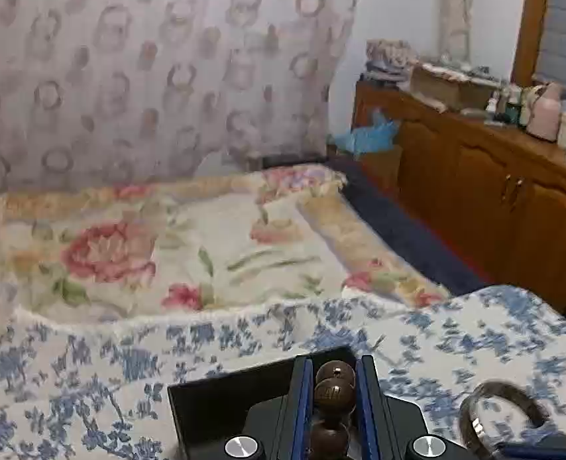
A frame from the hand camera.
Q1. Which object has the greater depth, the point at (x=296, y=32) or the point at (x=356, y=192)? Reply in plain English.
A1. Farther: the point at (x=296, y=32)

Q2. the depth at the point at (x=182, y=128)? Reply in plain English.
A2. Looks like 194 centimeters.

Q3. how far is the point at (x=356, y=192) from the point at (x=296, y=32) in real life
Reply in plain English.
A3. 106 centimeters

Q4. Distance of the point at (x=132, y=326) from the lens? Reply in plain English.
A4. It's roughly 71 centimeters from the lens.

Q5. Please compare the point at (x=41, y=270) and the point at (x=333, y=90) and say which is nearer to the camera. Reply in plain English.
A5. The point at (x=41, y=270) sits closer.

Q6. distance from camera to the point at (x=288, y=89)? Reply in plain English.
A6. I'd say 203 centimeters.

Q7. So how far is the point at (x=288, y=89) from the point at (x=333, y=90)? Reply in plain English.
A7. About 28 centimeters apart.

